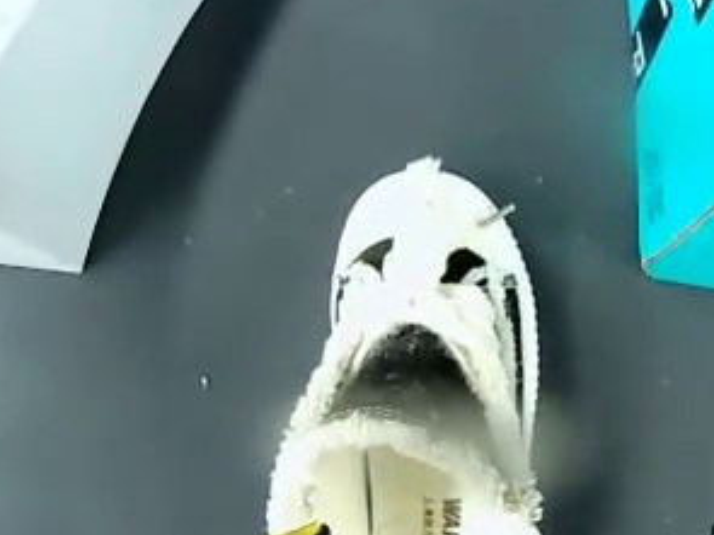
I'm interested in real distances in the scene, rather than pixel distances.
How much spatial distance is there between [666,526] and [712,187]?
0.180 metres

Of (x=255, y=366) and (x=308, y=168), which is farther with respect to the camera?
(x=308, y=168)

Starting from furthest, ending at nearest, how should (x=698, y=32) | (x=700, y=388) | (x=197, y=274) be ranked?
(x=197, y=274)
(x=700, y=388)
(x=698, y=32)

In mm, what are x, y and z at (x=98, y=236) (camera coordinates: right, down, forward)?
(-186, -29, 329)

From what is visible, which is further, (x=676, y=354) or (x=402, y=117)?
(x=402, y=117)

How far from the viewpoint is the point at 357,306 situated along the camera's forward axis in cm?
19.9

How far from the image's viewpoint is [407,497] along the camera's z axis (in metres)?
0.219

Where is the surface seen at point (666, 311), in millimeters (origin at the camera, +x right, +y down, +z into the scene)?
(168, 20, 243)

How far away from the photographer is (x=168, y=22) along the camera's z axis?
352 mm

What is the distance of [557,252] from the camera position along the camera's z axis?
265mm

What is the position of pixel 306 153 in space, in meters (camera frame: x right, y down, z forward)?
(-0.034, -0.070, 0.313)

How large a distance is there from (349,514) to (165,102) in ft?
1.012

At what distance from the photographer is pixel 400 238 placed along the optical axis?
213 millimetres

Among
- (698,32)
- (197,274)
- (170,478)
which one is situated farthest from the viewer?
(197,274)

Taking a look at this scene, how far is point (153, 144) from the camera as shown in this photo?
1.125ft

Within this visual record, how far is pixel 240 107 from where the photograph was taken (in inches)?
13.24

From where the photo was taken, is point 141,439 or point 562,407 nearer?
point 562,407

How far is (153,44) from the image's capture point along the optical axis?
0.345 meters

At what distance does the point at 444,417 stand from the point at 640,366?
0.506ft

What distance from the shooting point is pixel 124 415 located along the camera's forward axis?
0.936 feet

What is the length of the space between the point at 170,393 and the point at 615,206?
280 mm

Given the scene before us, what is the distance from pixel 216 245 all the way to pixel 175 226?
37 millimetres

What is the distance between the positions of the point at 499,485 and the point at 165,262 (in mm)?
251
